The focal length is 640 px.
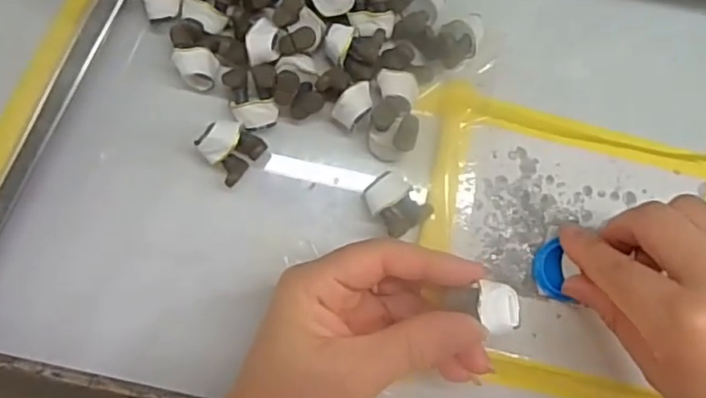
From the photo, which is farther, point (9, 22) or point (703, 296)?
point (9, 22)

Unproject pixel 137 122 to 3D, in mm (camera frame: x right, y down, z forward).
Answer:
(-99, -35, 294)

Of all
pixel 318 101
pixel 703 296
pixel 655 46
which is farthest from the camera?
pixel 655 46

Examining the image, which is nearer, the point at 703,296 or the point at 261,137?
the point at 703,296

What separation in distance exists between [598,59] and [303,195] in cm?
16.5

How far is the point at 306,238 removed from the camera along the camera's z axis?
0.308 meters

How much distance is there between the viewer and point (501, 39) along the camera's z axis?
1.056ft

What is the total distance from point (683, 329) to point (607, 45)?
0.158 metres

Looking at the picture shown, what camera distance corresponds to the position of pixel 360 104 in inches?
11.54

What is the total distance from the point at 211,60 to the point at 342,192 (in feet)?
0.285

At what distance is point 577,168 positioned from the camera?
0.315 metres

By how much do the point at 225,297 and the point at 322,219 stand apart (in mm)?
58

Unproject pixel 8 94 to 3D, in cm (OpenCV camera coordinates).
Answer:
(-16.4, -5.0, 30.5)

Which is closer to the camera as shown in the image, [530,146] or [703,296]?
[703,296]

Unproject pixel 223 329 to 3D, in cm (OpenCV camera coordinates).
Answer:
(-6.1, 6.1, 30.0)

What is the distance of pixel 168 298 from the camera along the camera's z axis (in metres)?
0.298

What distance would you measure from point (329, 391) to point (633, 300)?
0.401ft

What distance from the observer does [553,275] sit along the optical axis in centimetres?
30.5

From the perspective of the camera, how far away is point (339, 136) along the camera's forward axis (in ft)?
1.033

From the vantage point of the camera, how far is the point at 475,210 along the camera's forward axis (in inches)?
12.23

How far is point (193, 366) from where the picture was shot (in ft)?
0.978

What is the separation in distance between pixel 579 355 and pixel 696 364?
82mm

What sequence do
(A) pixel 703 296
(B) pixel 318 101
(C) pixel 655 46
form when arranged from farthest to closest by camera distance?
(C) pixel 655 46 > (B) pixel 318 101 > (A) pixel 703 296
